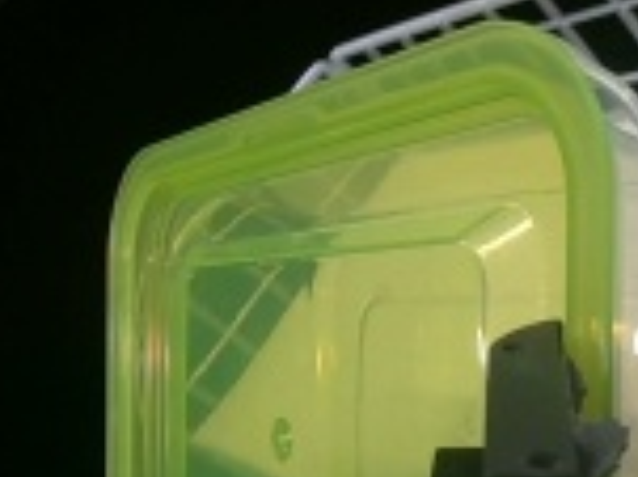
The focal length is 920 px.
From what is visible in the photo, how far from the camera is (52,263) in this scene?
1.163 metres

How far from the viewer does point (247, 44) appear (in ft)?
4.143

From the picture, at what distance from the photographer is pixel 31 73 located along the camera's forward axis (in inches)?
45.59

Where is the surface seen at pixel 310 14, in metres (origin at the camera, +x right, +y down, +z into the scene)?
(-0.003, -0.295, 1.298)

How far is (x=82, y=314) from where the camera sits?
1175 millimetres

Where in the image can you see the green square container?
(357,365)

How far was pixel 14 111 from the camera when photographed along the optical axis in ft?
3.774

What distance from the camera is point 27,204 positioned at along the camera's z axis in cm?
115.4

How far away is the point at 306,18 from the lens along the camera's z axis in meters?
1.294

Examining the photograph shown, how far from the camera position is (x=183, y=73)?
4.033ft
